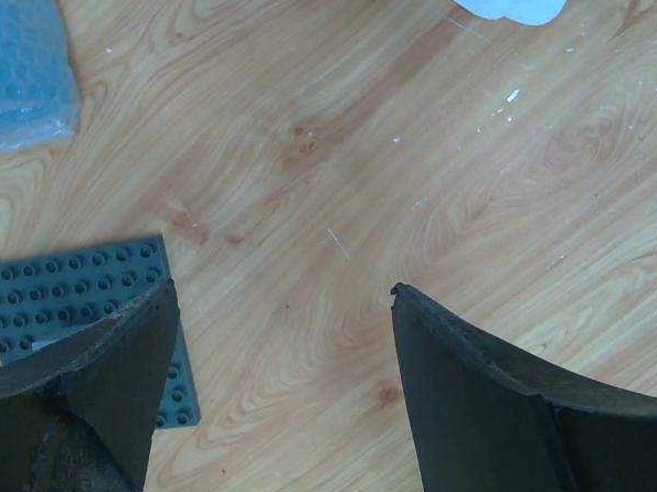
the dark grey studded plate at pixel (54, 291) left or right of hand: Left
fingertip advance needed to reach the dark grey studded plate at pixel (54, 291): 8.4 centimeters
